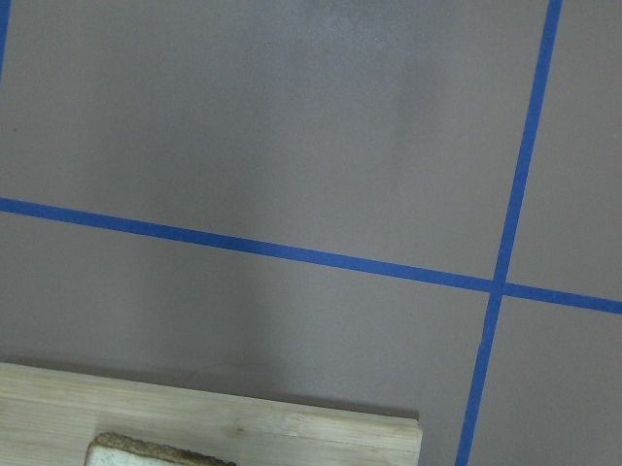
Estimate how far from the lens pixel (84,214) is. Around 33.8 centimeters
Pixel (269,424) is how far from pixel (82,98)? Around 27.9 centimeters
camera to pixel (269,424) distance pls Around 33.5 centimeters
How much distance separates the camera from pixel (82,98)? Around 33.2 centimeters
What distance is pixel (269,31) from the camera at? Around 33.1 centimeters
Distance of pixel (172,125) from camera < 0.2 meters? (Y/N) N
